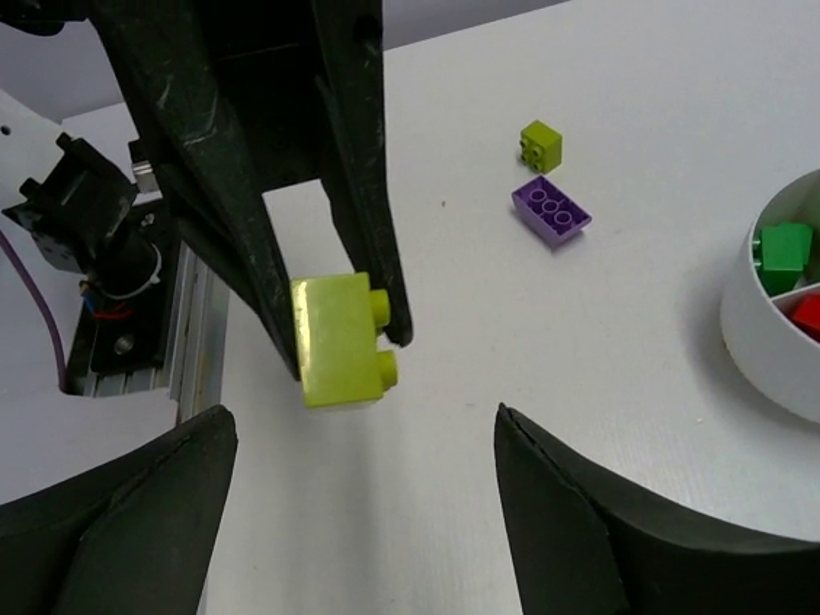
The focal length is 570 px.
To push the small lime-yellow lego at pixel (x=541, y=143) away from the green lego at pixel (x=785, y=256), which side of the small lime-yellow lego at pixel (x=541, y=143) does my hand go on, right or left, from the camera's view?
Right.
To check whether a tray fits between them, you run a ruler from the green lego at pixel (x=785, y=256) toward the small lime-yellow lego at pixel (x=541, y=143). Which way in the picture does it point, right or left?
Left.
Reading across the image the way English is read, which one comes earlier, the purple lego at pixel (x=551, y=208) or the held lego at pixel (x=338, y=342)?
The held lego.
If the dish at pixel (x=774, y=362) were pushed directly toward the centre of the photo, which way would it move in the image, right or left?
Left.
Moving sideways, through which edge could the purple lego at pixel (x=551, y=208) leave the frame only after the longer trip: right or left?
Left.
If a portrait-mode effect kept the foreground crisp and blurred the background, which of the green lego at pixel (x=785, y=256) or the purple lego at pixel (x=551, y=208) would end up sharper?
The green lego.
